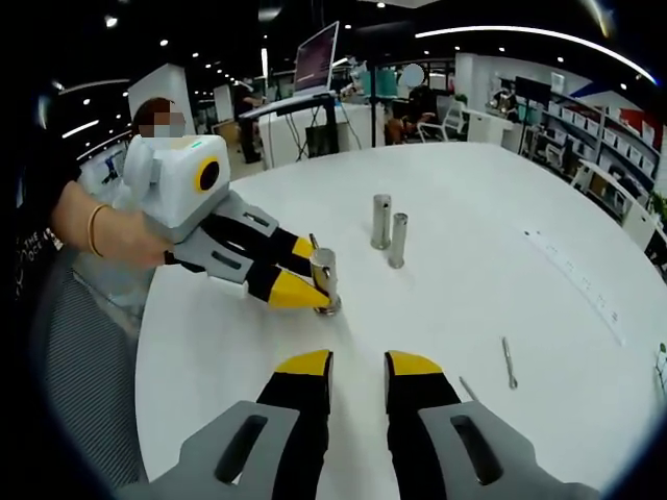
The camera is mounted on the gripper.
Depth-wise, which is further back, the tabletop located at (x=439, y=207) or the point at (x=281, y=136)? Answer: point at (x=281, y=136)
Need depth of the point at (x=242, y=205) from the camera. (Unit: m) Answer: 0.180
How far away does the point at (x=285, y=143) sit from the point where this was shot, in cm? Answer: 175.0
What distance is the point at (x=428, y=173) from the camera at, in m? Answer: 0.440
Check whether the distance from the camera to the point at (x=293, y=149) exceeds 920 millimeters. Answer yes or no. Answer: Yes.
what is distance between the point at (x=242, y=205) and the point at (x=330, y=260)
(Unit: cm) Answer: 9.9
